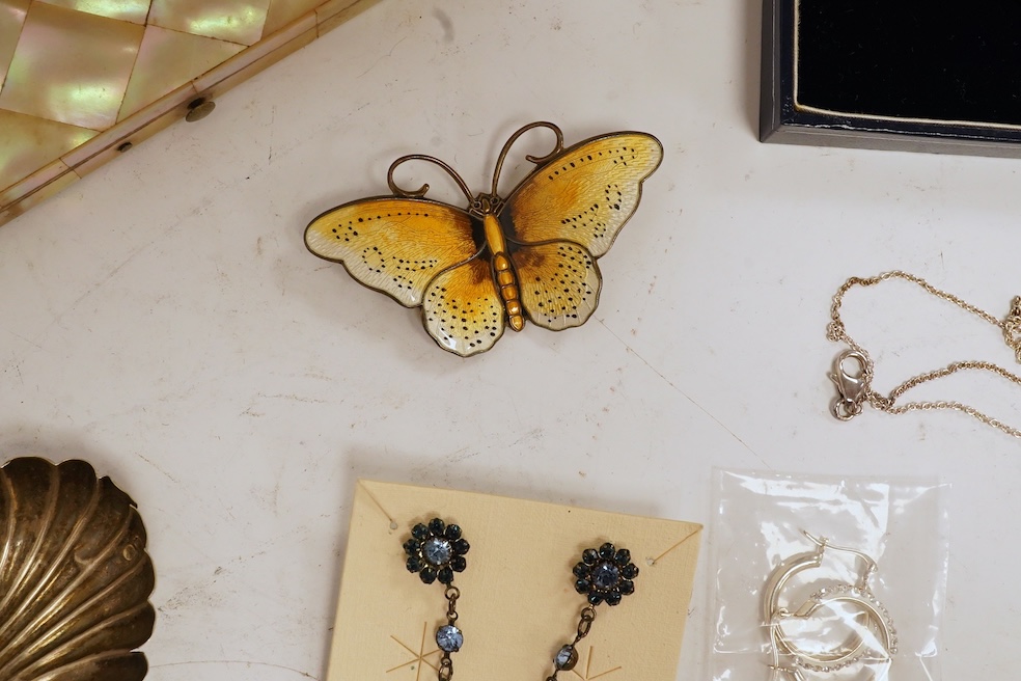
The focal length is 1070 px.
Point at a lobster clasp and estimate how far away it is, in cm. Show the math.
Pixel: (849, 385)
Opposite edges: (846, 419), (852, 350)
Size in pixels = sqrt((852 - 846)^2 + (419 - 350)^2) = 69 px
Real size ≈ 1.1 cm
Distance from the camera = focal length * real size / size in pixels = 1070 * 1.1 / 69 = 17.1 cm
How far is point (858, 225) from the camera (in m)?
0.173
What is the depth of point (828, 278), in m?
0.172
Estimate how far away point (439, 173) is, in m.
0.167
